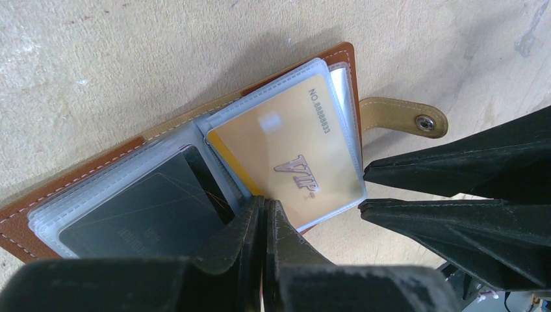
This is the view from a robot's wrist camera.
If objects were handed over in order from the top of the image to the bottom, which of the dark card at column 163, row 216 or the gold VIP card at column 282, row 145 would be handed over last? the dark card
Moving from the dark card at column 163, row 216 to the gold VIP card at column 282, row 145, does the horizontal pixel coordinate increase? yes
If the aim is to nudge the gold VIP card at column 282, row 145 so it ends up nearer the dark card at column 163, row 216, should the gripper contact the gold VIP card at column 282, row 145 on its right or left side from the camera's perspective? right
If y coordinates were measured upward from the bottom edge of the photo, which of the dark card at column 163, row 216 or the gold VIP card at column 282, row 145 would have the larger y? the gold VIP card
